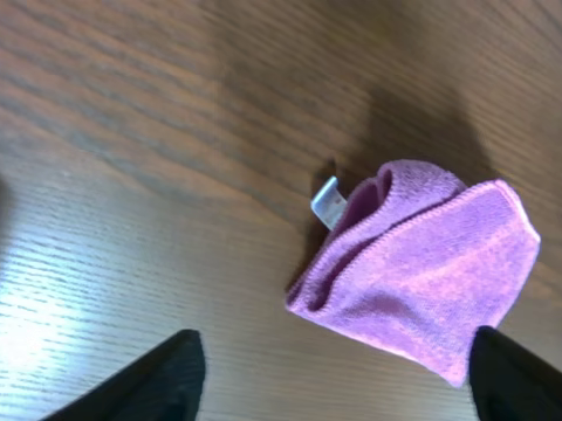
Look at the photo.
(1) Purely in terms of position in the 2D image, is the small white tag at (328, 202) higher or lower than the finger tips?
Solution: The small white tag at (328, 202) is higher in the 2D image.
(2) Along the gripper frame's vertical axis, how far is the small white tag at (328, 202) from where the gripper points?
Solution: Go 3.0 centimetres down.
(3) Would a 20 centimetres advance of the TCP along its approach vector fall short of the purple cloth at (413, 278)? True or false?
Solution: false
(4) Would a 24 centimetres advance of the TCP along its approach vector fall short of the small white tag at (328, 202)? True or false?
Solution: false
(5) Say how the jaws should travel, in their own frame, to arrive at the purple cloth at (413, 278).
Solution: Shift 5.4 centimetres right, 7.2 centimetres down and 12.7 centimetres forward.
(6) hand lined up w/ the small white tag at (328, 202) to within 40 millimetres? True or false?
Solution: true
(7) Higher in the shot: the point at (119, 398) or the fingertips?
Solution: In the shot, the fingertips appear higher than the point at (119, 398).
